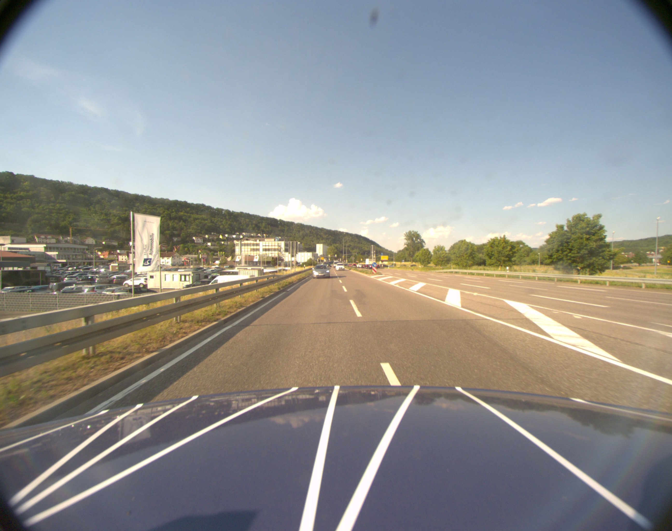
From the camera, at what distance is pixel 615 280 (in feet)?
58.0

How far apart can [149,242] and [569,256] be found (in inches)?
1902

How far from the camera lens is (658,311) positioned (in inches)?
276

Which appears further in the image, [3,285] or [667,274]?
[3,285]

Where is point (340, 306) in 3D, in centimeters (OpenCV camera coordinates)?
(10, 144, 880)

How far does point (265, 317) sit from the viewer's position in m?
7.41

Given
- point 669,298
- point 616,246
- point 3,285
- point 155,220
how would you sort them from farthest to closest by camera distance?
1. point 616,246
2. point 3,285
3. point 155,220
4. point 669,298

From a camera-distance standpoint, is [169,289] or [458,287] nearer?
[458,287]

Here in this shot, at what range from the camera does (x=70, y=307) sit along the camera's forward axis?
1991 cm

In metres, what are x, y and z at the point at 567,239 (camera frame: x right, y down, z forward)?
(31.68, -4.00, 32.54)

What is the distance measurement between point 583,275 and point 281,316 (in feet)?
95.9

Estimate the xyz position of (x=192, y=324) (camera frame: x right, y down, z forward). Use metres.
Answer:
(-3.60, 1.40, 5.86)

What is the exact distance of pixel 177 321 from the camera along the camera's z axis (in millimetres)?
5129

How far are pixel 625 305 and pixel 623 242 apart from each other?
34.8 m

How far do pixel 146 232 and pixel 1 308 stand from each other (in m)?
17.6

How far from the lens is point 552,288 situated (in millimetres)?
13036

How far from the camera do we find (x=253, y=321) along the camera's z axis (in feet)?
22.6

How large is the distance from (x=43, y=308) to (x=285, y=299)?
24.6 m

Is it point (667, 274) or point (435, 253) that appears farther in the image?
point (435, 253)

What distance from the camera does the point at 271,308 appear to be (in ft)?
29.1

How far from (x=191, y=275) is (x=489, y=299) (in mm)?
38521

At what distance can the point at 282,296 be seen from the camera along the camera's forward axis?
12.0m

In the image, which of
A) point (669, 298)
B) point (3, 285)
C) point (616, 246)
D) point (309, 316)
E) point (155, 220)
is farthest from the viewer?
point (616, 246)
